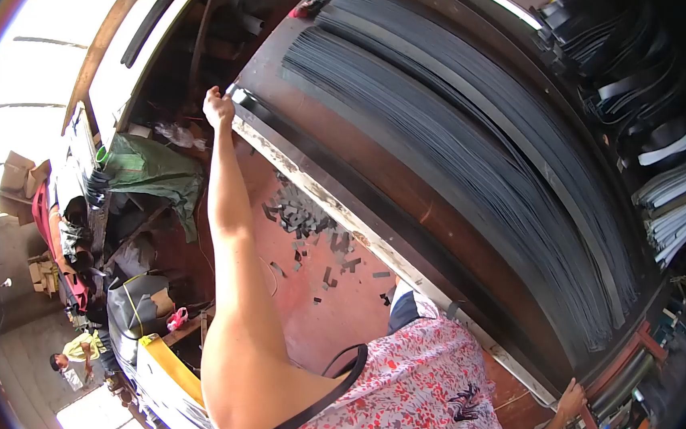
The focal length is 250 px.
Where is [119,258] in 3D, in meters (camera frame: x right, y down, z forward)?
(-2.065, 0.391, 1.557)

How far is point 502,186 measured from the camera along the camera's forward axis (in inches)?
17.44

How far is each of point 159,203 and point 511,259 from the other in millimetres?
2182

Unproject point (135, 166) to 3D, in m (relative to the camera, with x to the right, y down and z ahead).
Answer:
(-1.349, -0.330, 1.167)

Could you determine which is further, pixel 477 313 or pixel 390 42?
pixel 477 313

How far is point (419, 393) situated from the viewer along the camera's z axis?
0.669 feet

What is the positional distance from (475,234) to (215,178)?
1.728 feet

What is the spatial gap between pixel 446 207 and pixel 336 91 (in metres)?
0.354

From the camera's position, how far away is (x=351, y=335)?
1449 millimetres

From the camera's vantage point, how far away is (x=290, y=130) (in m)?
0.508

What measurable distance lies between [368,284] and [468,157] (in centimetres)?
109.8

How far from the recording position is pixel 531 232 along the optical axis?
0.430 m

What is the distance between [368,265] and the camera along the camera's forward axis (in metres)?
1.410

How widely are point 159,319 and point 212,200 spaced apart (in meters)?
1.425

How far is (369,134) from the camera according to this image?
0.520 m

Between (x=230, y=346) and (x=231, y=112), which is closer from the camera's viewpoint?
(x=230, y=346)

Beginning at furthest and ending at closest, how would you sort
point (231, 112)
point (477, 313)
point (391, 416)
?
point (477, 313), point (231, 112), point (391, 416)

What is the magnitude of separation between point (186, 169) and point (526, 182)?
70.53 inches

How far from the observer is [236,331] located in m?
0.186

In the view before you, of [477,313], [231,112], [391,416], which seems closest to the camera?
[391,416]

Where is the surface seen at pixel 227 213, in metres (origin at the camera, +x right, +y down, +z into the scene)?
(-0.173, -0.003, 0.341)

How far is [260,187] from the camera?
1554 mm

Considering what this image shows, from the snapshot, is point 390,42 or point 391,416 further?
point 390,42
